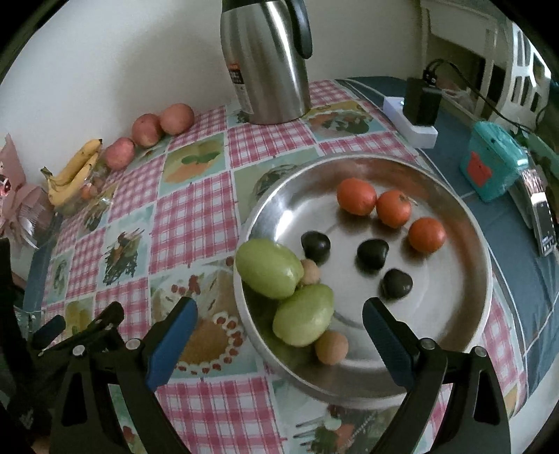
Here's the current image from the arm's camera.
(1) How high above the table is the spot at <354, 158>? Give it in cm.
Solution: Measured up from the table, the spot at <354, 158> is at 3.1 cm.
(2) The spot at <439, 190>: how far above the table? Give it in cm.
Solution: Relative to the table, the height of the spot at <439, 190> is 2.9 cm.
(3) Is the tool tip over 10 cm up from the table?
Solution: no
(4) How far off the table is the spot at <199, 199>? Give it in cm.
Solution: The spot at <199, 199> is 0.0 cm above the table.
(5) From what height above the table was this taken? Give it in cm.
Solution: The camera is 18.4 cm above the table.
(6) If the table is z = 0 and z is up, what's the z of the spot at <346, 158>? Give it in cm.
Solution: Relative to the table, the height of the spot at <346, 158> is 3.2 cm.
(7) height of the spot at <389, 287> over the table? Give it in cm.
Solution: The spot at <389, 287> is 1.7 cm above the table.
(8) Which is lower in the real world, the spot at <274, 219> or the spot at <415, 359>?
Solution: Of the spot at <274, 219> and the spot at <415, 359>, the spot at <274, 219> is lower.
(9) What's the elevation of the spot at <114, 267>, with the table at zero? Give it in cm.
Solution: Measured up from the table, the spot at <114, 267> is at 0.0 cm.
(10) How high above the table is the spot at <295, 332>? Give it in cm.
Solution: The spot at <295, 332> is 3.4 cm above the table.
